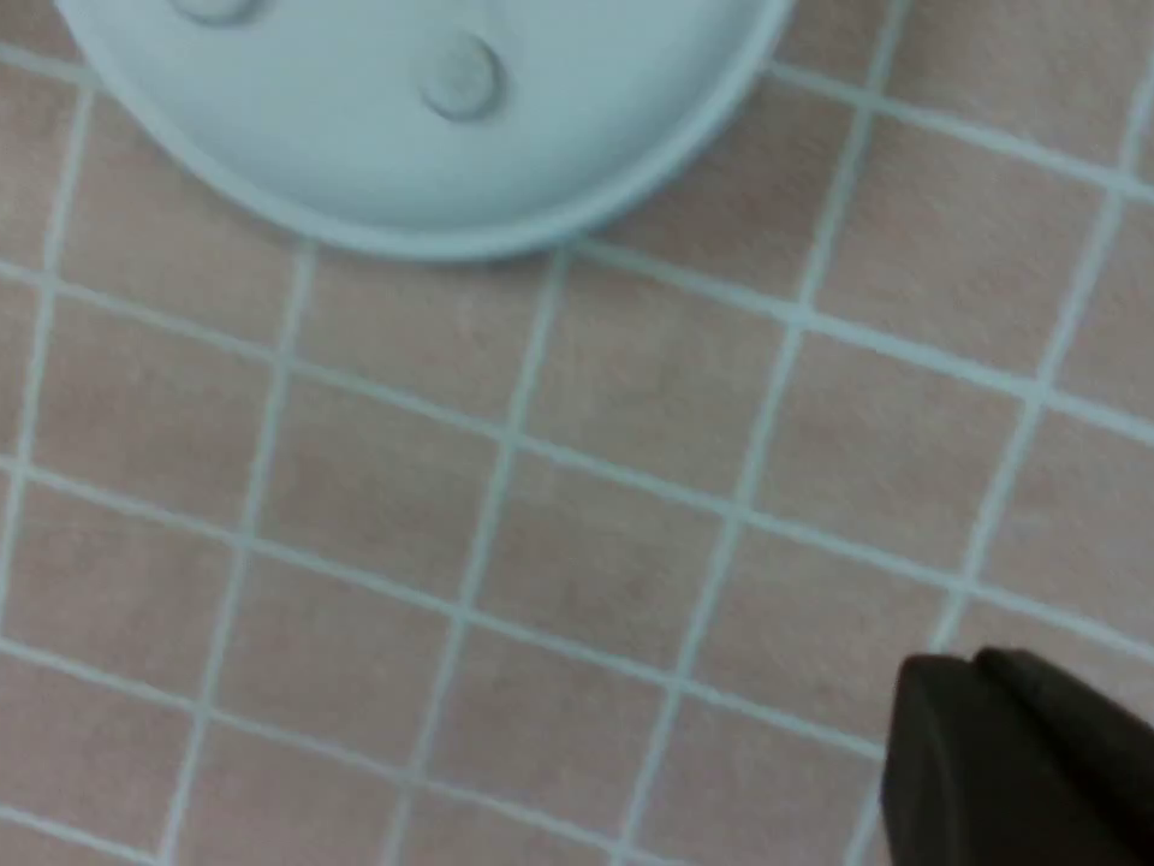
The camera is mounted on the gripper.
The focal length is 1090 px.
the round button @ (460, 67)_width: 0.013 metres
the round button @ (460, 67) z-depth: 0.178 metres
